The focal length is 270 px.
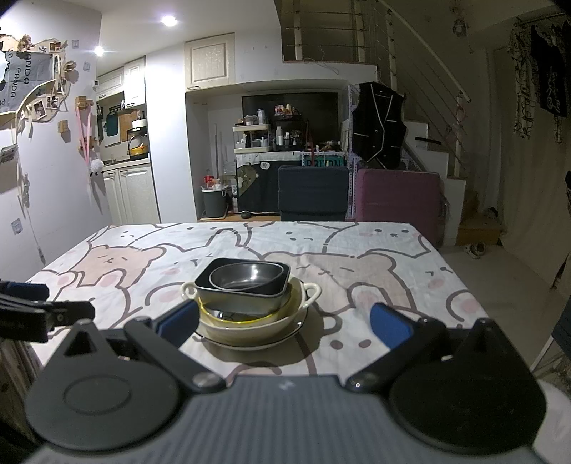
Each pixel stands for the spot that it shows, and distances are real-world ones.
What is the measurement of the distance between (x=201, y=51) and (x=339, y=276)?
2332mm

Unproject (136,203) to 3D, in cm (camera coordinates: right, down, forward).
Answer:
(-161.0, -42.4, 252.1)

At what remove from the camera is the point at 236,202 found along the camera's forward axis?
8.436ft

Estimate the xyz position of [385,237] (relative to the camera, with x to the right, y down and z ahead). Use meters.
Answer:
(0.294, -0.017, 0.748)

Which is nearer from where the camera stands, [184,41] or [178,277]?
[178,277]

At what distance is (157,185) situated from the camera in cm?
238.9

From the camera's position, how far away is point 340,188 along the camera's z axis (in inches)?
55.13

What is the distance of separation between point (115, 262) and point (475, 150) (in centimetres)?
321.3

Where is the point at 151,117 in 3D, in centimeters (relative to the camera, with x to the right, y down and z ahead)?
(-128.5, -119.7, 210.8)

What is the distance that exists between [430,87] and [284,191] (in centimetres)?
174.1

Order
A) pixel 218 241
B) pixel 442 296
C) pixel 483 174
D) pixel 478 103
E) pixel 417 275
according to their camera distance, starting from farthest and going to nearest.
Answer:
pixel 483 174
pixel 478 103
pixel 218 241
pixel 417 275
pixel 442 296

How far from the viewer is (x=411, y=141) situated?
201.0 cm

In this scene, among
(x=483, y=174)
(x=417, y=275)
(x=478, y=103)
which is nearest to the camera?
(x=417, y=275)

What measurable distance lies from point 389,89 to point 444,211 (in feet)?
4.046

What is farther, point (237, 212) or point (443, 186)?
point (237, 212)

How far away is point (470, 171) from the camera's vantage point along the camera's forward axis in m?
2.361

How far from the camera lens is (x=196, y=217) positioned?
2.503 metres

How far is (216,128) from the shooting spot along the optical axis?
8.459ft

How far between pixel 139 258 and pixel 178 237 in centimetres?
16.6

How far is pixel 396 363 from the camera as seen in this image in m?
0.061

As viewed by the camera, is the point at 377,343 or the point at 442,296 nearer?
the point at 377,343

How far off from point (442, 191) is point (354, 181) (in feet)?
2.886

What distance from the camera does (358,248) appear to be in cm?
69.2
